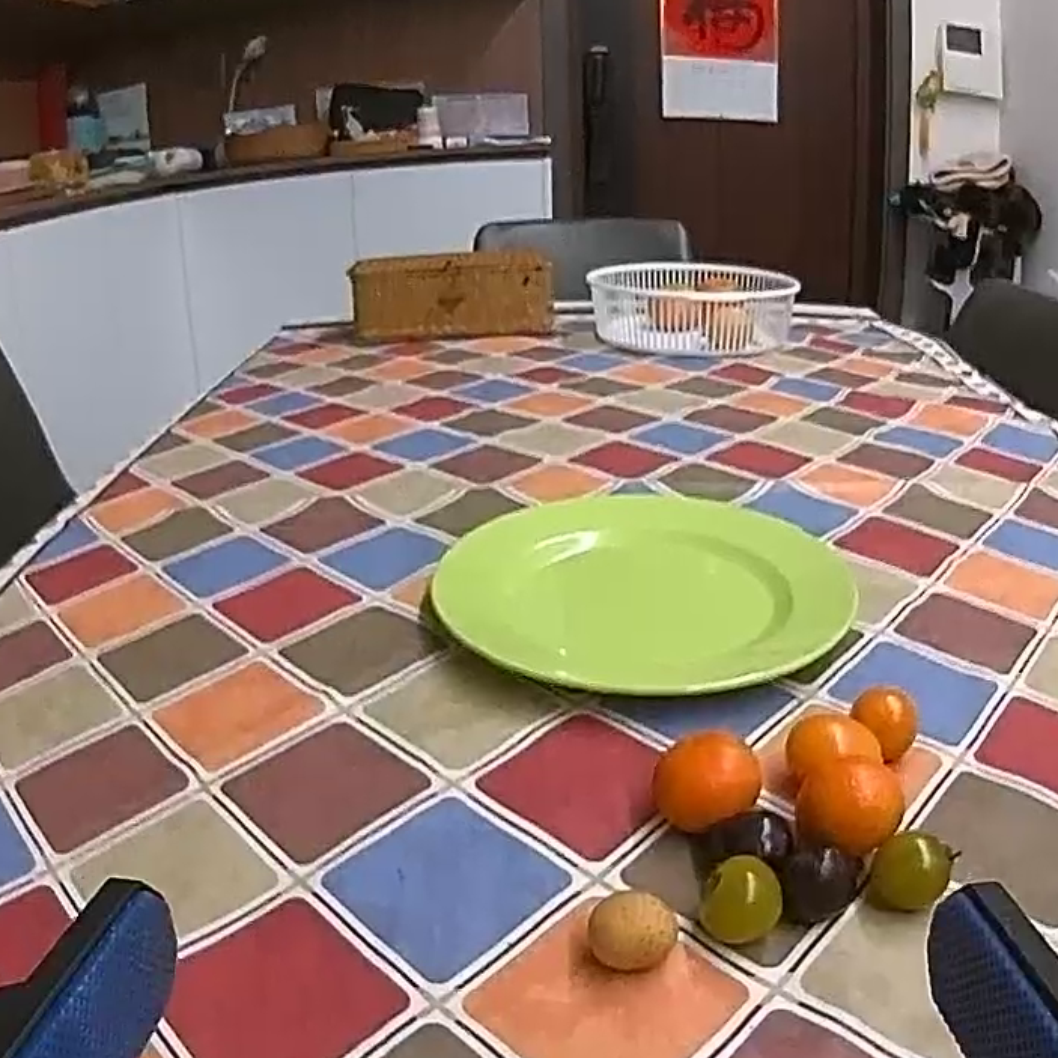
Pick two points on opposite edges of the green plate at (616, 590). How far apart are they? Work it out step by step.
True span: about 21.7 cm
Opposite edges: (432, 584), (854, 604)
Span in pixels = sqrt((854 - 432)^2 + (604 - 584)^2) = 422 px
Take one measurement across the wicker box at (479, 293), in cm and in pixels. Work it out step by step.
True span: about 24.8 cm
Opposite edges: (353, 299), (552, 291)
Span in pixels = sqrt((552 - 353)^2 + (299 - 291)^2) = 199 px
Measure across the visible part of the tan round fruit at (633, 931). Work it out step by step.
True span: about 2.9 cm
Opposite edges: (586, 931), (679, 931)
Span in pixels = 679 - 586 = 93 px
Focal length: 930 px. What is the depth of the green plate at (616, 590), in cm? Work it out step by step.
Depth = focal length * true span / span in pixels = 930 * 21.7 / 422 = 47.8 cm
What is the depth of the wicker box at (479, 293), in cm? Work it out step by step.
Depth = focal length * true span / span in pixels = 930 * 24.8 / 199 = 115.9 cm
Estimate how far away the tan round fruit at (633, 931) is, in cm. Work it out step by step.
Depth = focal length * true span / span in pixels = 930 * 2.9 / 93 = 29.0 cm
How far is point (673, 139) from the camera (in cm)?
232.2
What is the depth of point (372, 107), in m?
2.027
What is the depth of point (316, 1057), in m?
0.252
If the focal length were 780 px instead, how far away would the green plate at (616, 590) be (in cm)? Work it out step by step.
Depth = focal length * true span / span in pixels = 780 * 21.7 / 422 = 40.1 cm
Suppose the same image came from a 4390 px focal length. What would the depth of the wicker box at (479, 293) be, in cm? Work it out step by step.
Depth = focal length * true span / span in pixels = 4390 * 24.8 / 199 = 547.1 cm
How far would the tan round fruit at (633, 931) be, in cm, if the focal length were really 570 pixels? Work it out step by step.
Depth = focal length * true span / span in pixels = 570 * 2.9 / 93 = 17.8 cm
